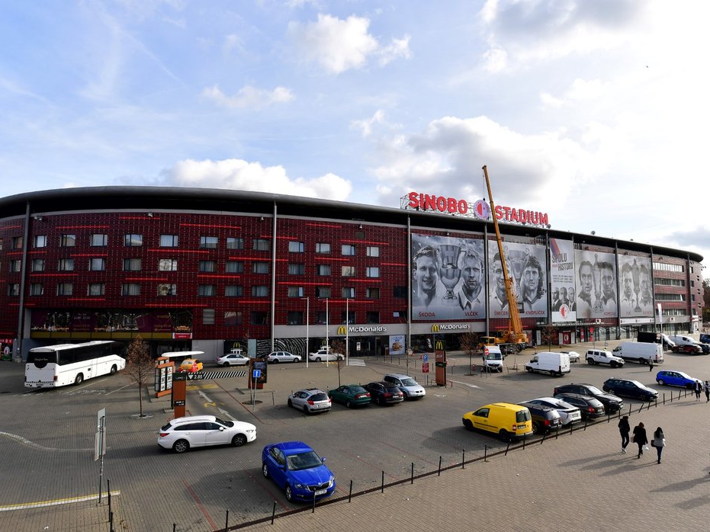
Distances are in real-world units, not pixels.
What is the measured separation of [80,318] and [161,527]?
4900 cm

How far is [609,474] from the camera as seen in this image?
17.4m

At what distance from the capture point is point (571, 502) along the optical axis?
1468 centimetres

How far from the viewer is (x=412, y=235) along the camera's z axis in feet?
212

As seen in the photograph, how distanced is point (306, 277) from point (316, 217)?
865 cm

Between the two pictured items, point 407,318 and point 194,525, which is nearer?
point 194,525

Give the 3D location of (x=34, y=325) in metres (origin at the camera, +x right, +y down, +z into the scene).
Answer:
(-40.27, 7.44, 53.13)

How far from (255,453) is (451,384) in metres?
22.9

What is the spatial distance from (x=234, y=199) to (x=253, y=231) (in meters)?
4.73

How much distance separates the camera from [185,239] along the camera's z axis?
53.7m

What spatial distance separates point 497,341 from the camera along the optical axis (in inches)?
2559

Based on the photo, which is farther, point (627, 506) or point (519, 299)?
point (519, 299)

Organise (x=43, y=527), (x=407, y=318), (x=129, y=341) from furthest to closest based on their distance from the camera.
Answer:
(x=407, y=318), (x=129, y=341), (x=43, y=527)

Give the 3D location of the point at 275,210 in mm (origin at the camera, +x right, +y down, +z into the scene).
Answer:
(-10493, -7296, 56425)

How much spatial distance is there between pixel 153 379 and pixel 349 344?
1099 inches

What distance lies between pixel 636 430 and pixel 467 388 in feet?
59.2

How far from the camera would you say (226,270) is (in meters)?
54.7

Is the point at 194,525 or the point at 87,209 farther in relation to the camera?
the point at 87,209

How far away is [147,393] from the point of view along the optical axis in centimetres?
3298

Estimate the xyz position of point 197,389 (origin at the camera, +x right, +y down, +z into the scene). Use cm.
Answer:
(-1316, 1034, 3547)

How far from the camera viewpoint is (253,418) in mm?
26099

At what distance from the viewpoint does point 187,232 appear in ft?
177

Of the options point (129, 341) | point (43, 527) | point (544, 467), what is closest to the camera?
point (43, 527)
